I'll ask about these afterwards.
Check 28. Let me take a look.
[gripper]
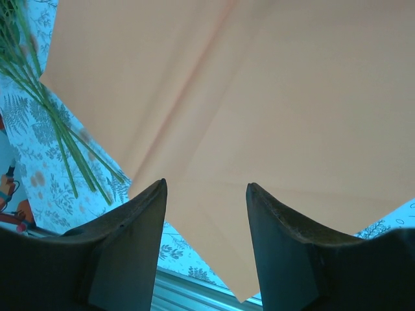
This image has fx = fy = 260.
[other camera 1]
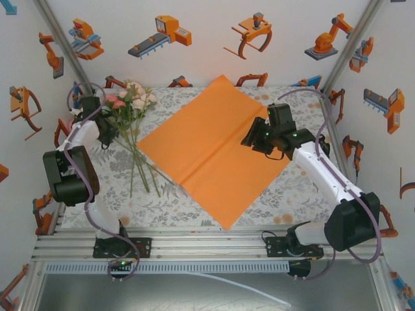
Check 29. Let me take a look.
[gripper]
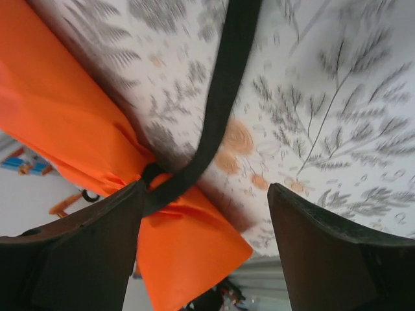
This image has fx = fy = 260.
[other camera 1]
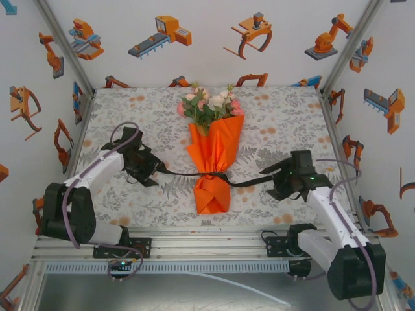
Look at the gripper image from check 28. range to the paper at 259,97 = 29 cm
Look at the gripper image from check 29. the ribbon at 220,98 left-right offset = right by 1 cm
